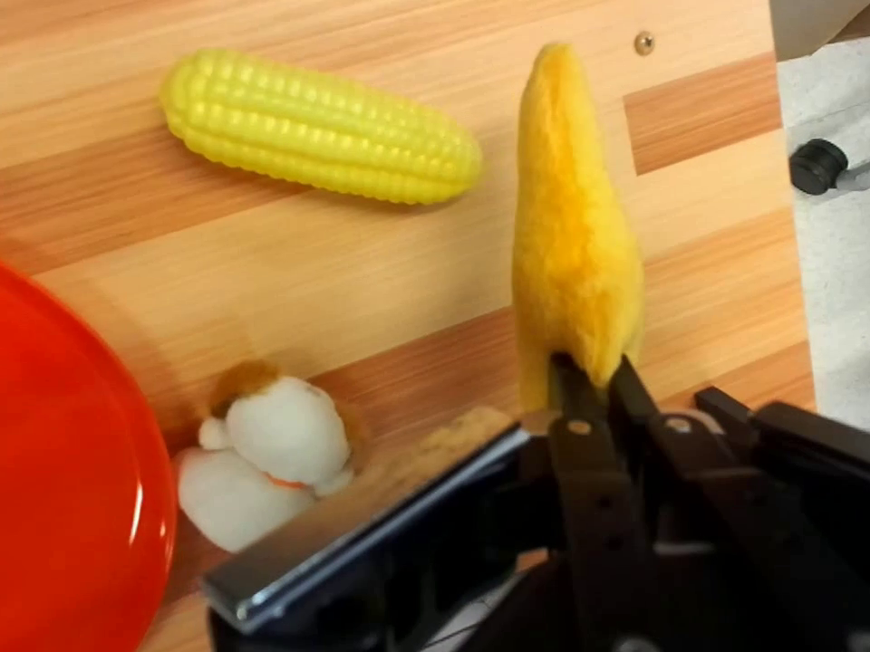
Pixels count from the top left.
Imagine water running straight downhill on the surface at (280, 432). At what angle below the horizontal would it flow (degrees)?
10 deg.
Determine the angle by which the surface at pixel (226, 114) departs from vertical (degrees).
83 deg.
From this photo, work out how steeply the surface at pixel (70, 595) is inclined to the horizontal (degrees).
14 deg.
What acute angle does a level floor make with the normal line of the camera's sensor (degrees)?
71 deg.
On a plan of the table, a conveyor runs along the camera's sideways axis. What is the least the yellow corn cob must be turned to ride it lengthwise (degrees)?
13 deg.
